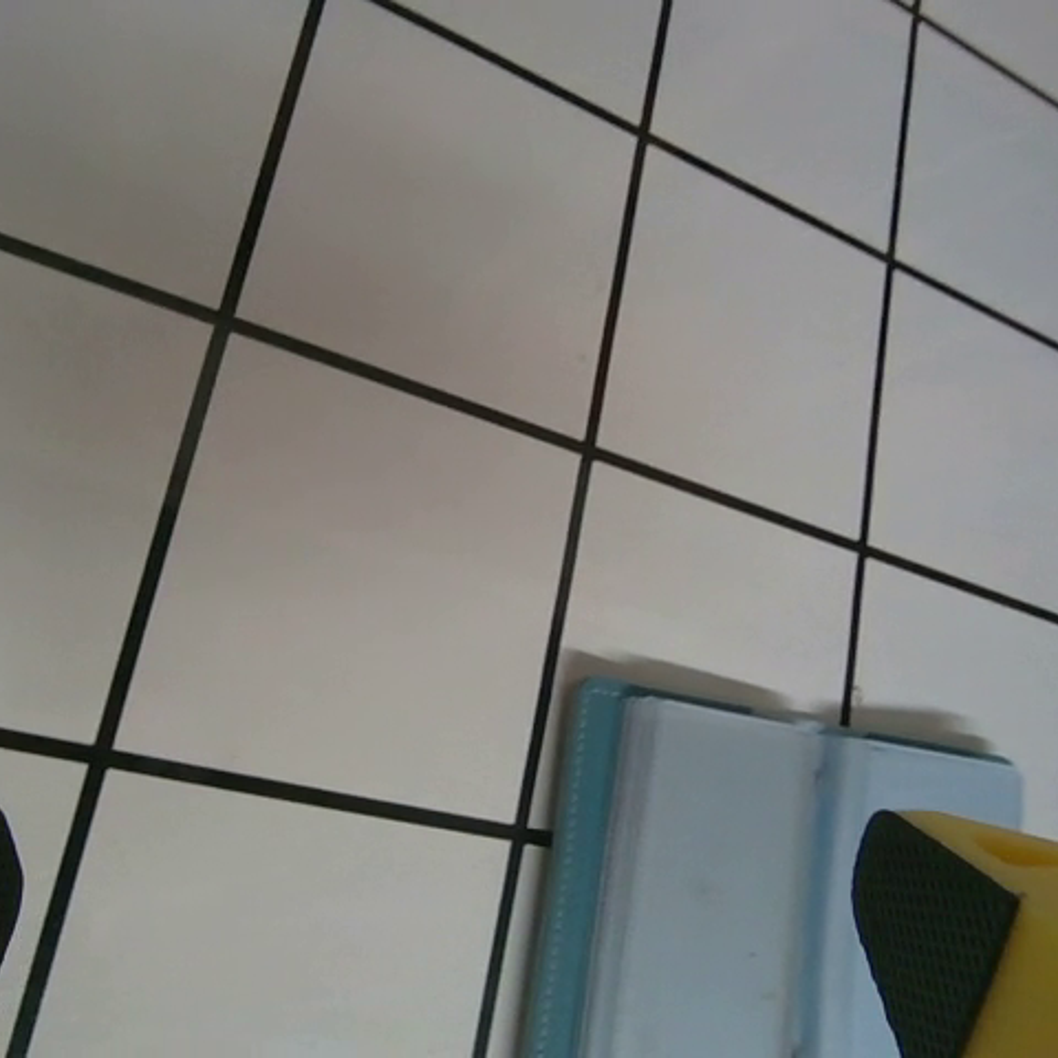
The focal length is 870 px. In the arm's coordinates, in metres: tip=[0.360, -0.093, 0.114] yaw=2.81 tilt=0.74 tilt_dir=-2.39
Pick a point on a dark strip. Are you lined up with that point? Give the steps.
Dark strip: at (909, 71)
Spot straight below the gripper: (241, 766)
Offset right in the image ≈ 0.223 m
Offset up in the image ≈ 0.231 m
Image right, in the arm's axes = (cos(yaw), sin(yaw)) = (cos(2.81), sin(2.81)) = (-0.946, 0.326)
Image up, in the arm's axes = (-sin(yaw), cos(yaw)) = (-0.326, -0.946)
Move = offset right × image right + offset up × image up = 0.223 × (-0.946, 0.326) + 0.231 × (-0.326, -0.946) = (-0.286, -0.146) m
Goal = tip + move = (0.360, -0.093) + (-0.286, -0.146) = (0.074, -0.239) m
Length of the move = √((-0.286)² + (-0.146)²) = 0.321 m
Lined up (within 0.02 m)? 0.321 ≥ 0.02, so no
